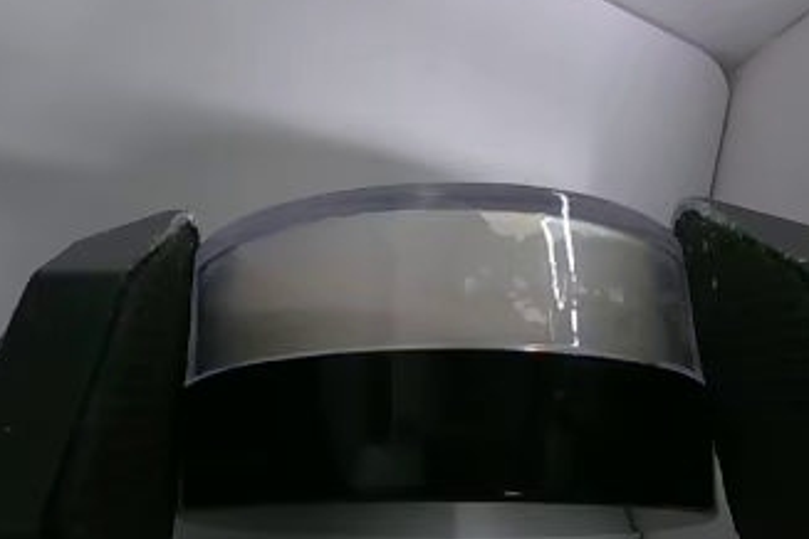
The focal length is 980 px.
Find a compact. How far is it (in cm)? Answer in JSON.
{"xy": [444, 349], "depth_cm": 7.4}
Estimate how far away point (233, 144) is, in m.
0.143
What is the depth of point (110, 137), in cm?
13.9
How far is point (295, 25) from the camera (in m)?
0.153
